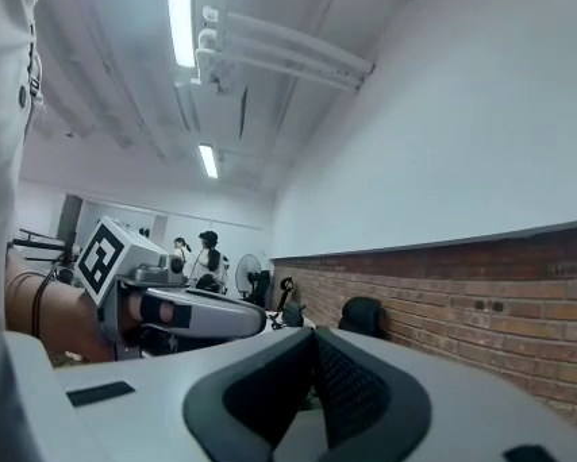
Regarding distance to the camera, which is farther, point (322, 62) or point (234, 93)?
point (234, 93)

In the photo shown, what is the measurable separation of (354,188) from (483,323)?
3.489ft

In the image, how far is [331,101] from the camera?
2074mm

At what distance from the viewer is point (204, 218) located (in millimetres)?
4681

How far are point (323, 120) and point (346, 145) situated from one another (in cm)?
100.3

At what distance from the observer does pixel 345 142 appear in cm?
158.2

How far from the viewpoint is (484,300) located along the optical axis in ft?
1.61

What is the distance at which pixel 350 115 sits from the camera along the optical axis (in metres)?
1.54

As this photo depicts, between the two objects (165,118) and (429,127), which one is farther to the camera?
(165,118)

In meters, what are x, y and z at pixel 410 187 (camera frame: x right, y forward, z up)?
(0.536, 0.795, 0.198)

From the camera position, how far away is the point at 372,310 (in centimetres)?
95.0

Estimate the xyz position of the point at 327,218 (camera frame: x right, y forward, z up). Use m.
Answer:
(0.332, 1.709, 0.110)

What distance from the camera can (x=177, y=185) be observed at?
4.63m

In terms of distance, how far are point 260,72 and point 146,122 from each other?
2734 millimetres

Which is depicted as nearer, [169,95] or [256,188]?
[169,95]

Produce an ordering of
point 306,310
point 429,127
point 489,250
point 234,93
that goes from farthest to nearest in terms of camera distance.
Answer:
point 306,310, point 234,93, point 429,127, point 489,250

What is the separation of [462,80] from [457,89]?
47 mm

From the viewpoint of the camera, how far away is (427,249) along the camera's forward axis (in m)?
0.79

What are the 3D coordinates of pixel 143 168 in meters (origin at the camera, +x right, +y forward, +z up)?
(-3.575, 4.474, 1.498)

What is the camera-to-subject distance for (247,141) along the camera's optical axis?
3298mm

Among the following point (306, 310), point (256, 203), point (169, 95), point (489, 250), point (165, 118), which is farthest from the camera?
point (256, 203)

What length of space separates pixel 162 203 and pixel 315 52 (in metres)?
4.54

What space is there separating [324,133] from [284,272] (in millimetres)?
2474
